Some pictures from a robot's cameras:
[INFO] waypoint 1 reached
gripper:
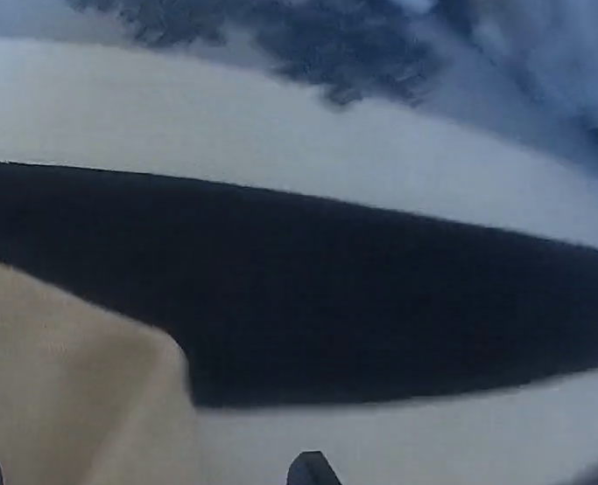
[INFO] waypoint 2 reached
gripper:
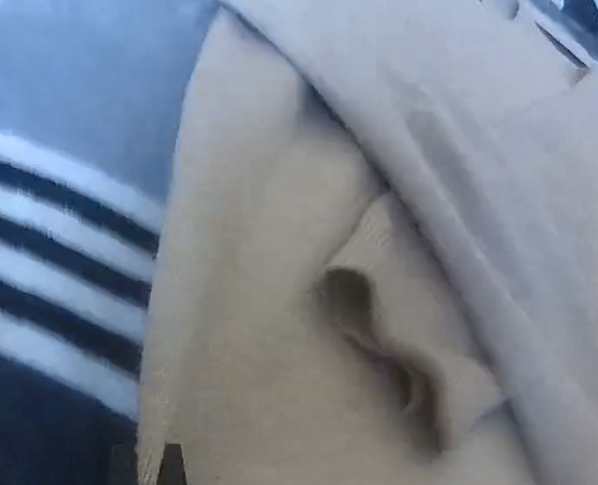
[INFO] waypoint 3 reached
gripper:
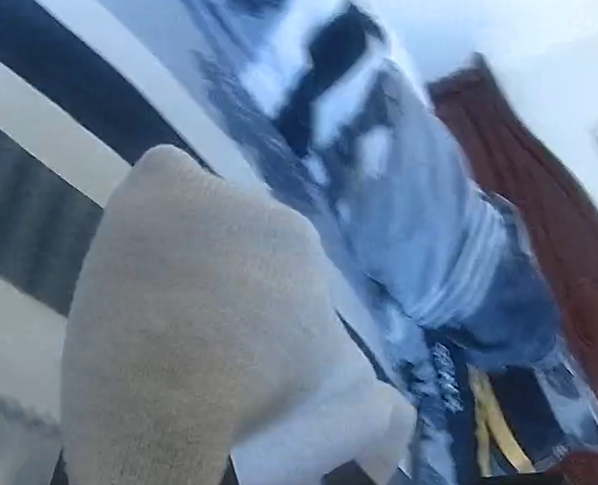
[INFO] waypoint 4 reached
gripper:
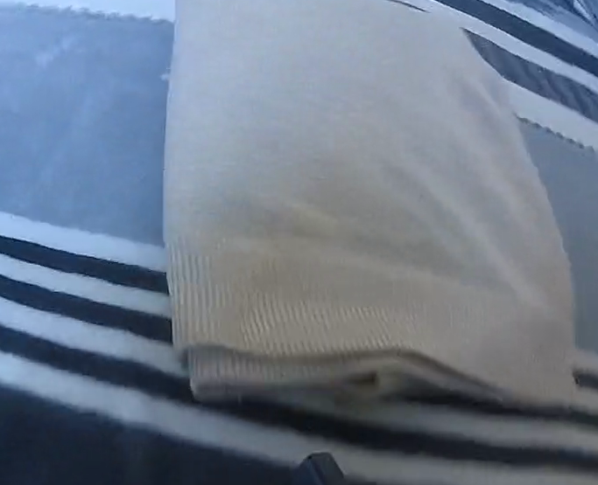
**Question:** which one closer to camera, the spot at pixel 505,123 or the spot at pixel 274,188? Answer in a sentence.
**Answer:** In the comparison between the spot at pixel 505,123 and the spot at pixel 274,188, the closer to the camera is the spot at pixel 274,188.

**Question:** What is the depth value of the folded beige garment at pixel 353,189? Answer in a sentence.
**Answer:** The folded beige garment at pixel 353,189 lies at roughly 25.3 cm from the camera.

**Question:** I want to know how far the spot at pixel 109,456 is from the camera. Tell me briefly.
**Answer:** The depth of the spot at pixel 109,456 is 17.0 cm.

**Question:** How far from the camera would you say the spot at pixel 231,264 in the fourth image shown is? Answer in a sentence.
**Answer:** From where the picture was taken, the spot at pixel 231,264 in the fourth image shown is about 20.6 cm away.

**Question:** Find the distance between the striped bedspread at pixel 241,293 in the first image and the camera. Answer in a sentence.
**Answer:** The z-distance from the camera to the striped bedspread at pixel 241,293 in the first image is 22.6 cm.

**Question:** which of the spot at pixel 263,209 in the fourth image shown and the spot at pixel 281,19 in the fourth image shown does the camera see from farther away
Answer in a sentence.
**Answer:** Ranking the spot at pixel 263,209 in the fourth image shown and the spot at pixel 281,19 in the fourth image shown by depth, the farther comes out as the spot at pixel 281,19 in the fourth image shown.

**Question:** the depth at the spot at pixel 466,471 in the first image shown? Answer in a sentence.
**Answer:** Measured from the camera, the spot at pixel 466,471 in the first image shown is 24.7 cm away.

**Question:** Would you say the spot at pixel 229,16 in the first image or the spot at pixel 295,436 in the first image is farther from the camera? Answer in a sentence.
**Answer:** Ranking the spot at pixel 229,16 in the first image and the spot at pixel 295,436 in the first image by depth, the farther comes out as the spot at pixel 229,16 in the first image.

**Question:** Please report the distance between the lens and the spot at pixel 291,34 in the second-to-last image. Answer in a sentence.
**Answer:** Seen from the camera, the spot at pixel 291,34 in the second-to-last image lies at a depth of 78.4 cm.

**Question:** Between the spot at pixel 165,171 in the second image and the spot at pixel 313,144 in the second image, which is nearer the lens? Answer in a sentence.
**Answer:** Of the spot at pixel 313,144 in the second image and the spot at pixel 165,171 in the second image, the camera is closer to the spot at pixel 165,171 in the second image.

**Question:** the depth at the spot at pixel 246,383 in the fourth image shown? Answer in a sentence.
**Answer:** The spot at pixel 246,383 in the fourth image shown has a depth from the camera of 18.8 cm.

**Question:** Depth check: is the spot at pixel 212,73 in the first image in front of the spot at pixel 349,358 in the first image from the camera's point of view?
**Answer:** No

